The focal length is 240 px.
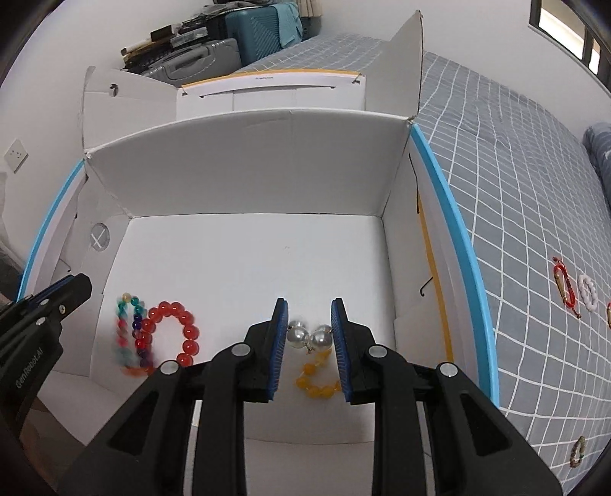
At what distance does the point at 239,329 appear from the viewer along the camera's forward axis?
0.620 ft

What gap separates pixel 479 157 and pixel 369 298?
381mm

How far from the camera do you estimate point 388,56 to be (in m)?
0.198

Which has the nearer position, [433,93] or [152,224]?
[152,224]

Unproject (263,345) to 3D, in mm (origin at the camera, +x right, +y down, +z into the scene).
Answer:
(-19, 38, 85)

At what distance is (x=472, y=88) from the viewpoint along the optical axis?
55.9cm

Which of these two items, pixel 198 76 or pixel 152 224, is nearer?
pixel 152 224

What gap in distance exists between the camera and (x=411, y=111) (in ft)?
0.501

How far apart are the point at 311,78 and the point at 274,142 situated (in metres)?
0.252

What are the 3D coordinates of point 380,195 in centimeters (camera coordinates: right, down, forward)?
(6.7, -5.3, 22.3)

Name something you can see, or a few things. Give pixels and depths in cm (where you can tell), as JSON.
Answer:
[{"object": "bed", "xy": [515, 182]}, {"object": "white box", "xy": [244, 179], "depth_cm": 21.0}, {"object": "white bracelet", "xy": [587, 291]}, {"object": "yellow bracelet", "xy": [316, 377]}, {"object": "mixed bead bracelet", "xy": [577, 451]}, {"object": "red cord bracelet", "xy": [565, 284]}]

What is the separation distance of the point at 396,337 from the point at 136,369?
0.809 ft

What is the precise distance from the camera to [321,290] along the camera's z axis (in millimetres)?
208

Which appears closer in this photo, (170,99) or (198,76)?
(170,99)

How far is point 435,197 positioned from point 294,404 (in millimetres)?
180

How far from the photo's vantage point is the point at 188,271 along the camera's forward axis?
0.710 feet

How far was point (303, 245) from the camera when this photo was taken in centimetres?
23.1

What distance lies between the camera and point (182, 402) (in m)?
0.056
